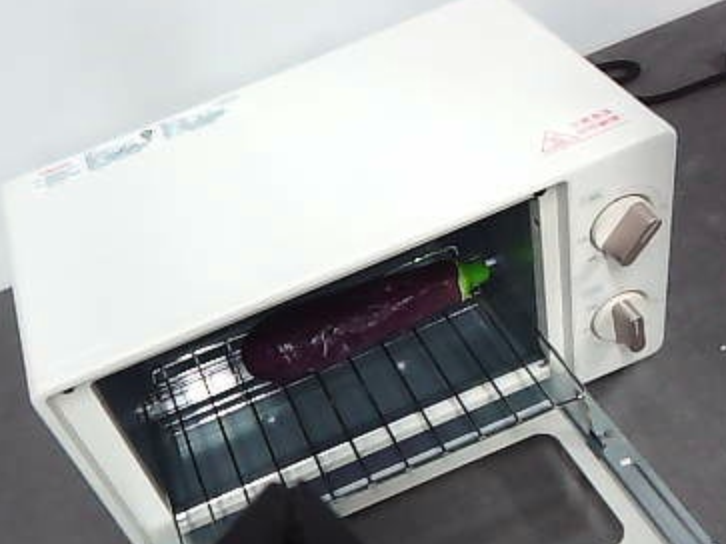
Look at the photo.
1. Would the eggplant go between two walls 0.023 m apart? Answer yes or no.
no
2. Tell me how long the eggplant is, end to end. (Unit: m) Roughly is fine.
Roughly 0.17 m.
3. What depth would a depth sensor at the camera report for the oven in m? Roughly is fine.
I'd estimate 0.50 m.
